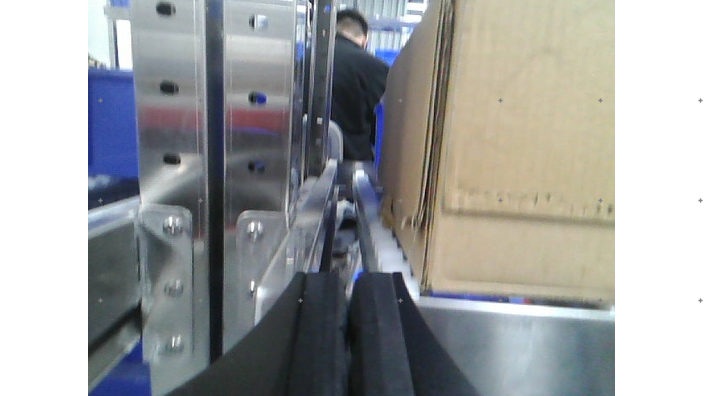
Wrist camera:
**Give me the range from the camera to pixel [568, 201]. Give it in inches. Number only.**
9.2

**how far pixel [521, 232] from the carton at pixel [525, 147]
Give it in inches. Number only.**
1.9

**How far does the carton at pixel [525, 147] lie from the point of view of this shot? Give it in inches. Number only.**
8.9

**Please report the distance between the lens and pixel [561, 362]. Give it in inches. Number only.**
9.0

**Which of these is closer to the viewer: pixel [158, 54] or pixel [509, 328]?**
pixel [509, 328]

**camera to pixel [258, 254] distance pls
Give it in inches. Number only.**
12.4

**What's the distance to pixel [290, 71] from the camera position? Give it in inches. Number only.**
10.8

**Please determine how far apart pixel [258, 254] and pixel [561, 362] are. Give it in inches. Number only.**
8.2

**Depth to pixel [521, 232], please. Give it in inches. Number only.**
9.3

